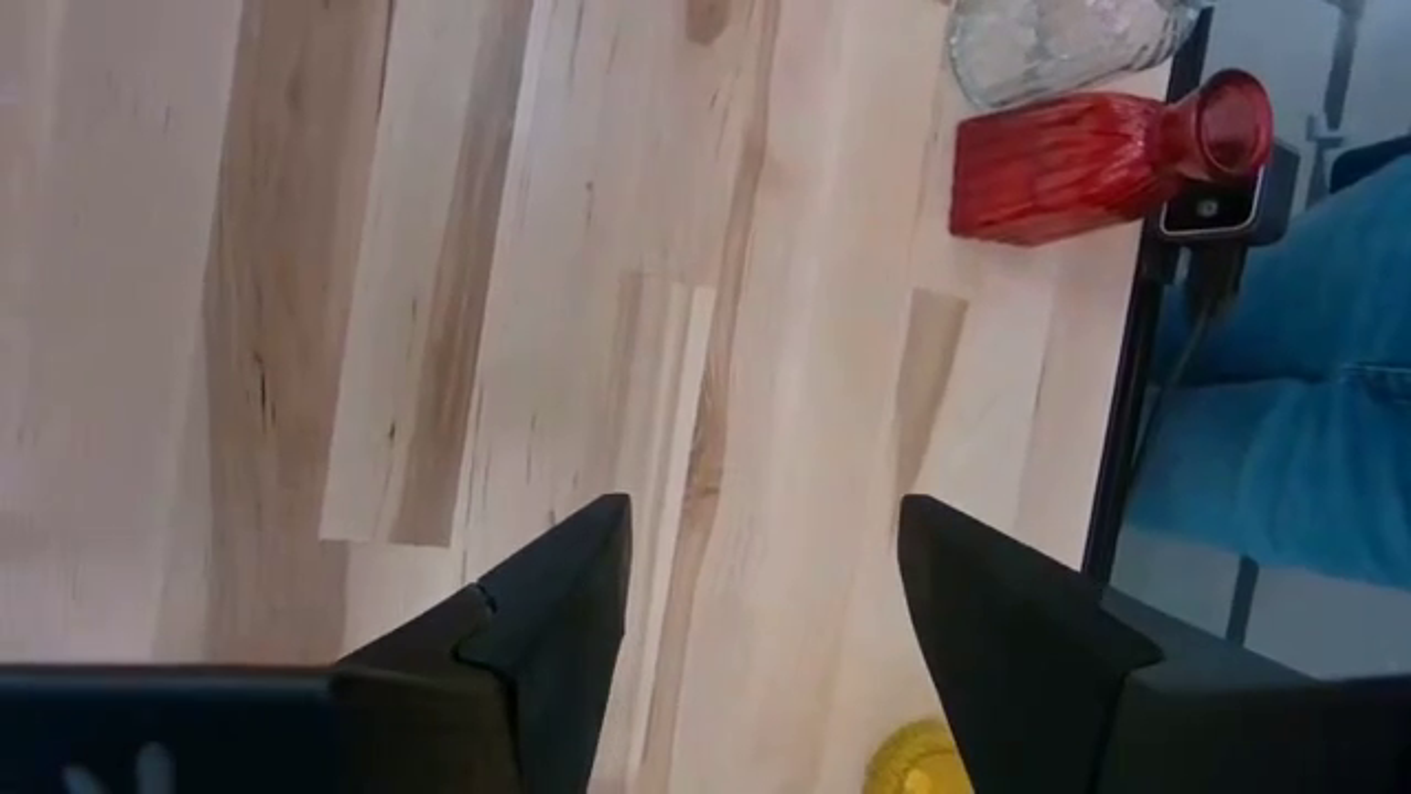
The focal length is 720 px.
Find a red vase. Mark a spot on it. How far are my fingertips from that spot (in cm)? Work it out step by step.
Where the fingertips would meet: at (776, 528), depth ≈ 11.0 cm
Red vase: at (1074, 162), depth ≈ 27.2 cm
Forward = object depth - fingertip depth = 27.2 - 11.0 = 16.2 cm
Right of the fingertips ≈ 13.0 cm
Down from the fingertips ≈ -11.1 cm
Straight-line distance = sqrt(forward^2 + right^2 + down^2) = sqrt(16.2^2 + 13.0^2 + (-11.1)^2) = 23.6 cm
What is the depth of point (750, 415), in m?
0.302
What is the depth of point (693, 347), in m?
0.291
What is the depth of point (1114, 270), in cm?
36.5
